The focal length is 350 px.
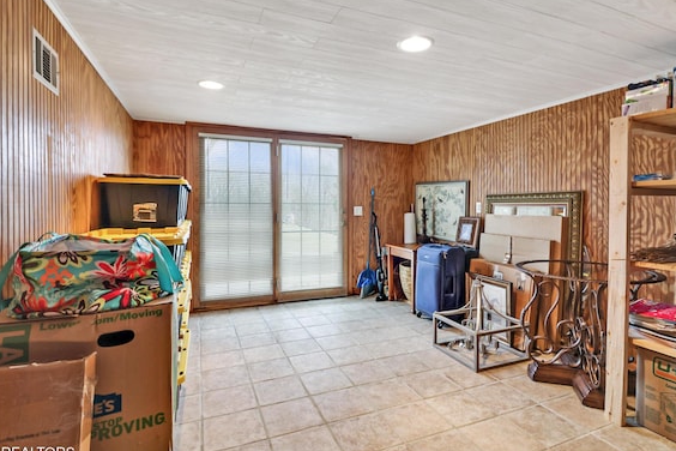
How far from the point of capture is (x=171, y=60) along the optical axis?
2.31m

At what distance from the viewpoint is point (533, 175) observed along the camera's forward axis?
3.33 meters

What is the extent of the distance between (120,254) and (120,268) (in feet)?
0.14

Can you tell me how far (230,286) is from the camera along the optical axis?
14.6 feet

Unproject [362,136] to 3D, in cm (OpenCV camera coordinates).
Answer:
(34, -121, 475)

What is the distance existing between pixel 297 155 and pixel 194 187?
4.32 ft

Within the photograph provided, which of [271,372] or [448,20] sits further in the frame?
[271,372]

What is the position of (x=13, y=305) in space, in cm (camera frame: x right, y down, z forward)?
(-95, 23, 107)

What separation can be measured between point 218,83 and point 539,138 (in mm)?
2882

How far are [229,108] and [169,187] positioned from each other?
1.50 m

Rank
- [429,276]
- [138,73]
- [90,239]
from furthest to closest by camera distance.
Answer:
[429,276] → [138,73] → [90,239]

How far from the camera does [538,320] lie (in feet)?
9.94

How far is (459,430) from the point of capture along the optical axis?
1993 mm

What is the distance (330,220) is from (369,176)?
849 mm

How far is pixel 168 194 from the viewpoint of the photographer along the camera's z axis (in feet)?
7.50

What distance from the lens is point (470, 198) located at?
4.13 metres

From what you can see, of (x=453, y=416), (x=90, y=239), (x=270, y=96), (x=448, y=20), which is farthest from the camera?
(x=270, y=96)

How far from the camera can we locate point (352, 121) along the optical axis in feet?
12.9

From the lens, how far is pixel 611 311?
6.75 ft

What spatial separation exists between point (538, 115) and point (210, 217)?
3.69 meters

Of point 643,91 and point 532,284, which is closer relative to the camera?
point 643,91

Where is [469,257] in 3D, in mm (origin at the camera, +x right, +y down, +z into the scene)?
(1446, 346, 3836)
